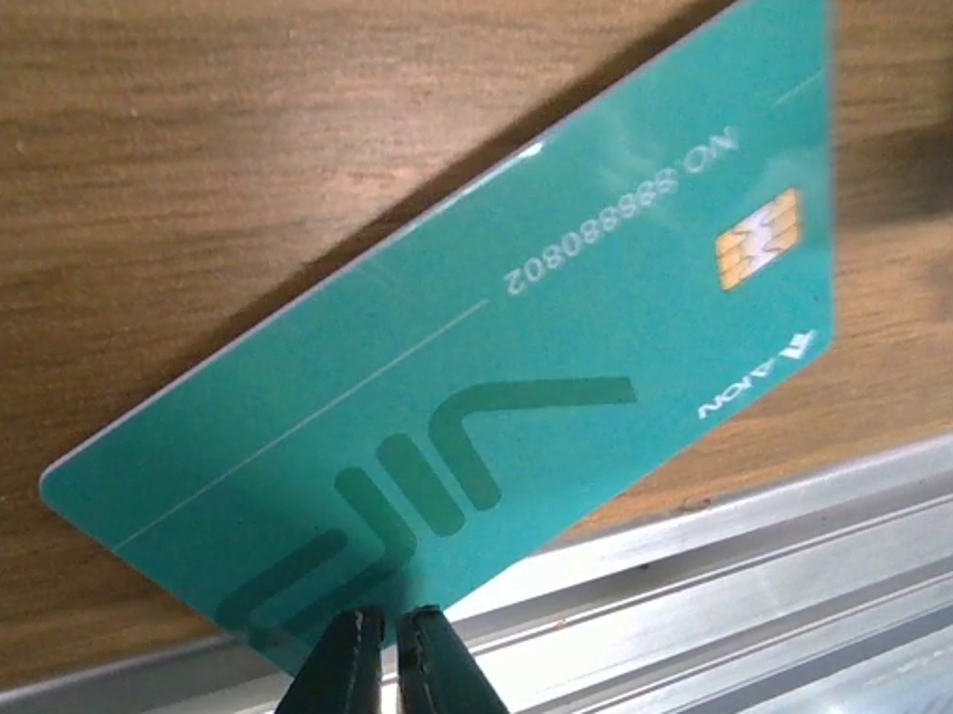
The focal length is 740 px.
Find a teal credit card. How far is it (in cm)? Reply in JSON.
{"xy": [624, 284], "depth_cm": 7.9}
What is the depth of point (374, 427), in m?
0.08
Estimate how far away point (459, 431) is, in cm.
8.2
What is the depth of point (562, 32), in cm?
6.3
